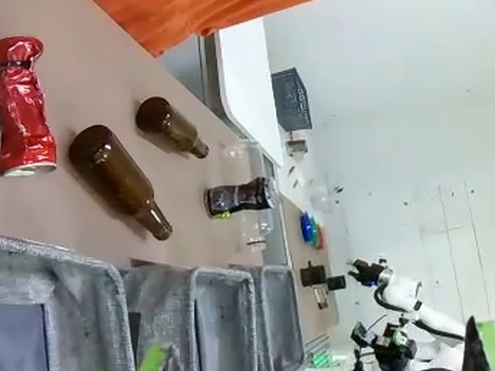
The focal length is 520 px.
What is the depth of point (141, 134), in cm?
72.0
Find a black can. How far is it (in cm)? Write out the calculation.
Position in the image: (238, 199)
Endpoints: (204, 203), (274, 191)
Span in pixels = √((274 − 204)² + (203 − 191)²) = 71 px
True span ≈ 13.3 cm
Depth = focal length × true span ÷ span in pixels = 520 × 13.3 ÷ 71 = 97.4 cm
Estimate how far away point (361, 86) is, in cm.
347.2
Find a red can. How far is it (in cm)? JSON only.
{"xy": [22, 105], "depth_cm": 40.3}
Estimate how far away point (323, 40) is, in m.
2.888
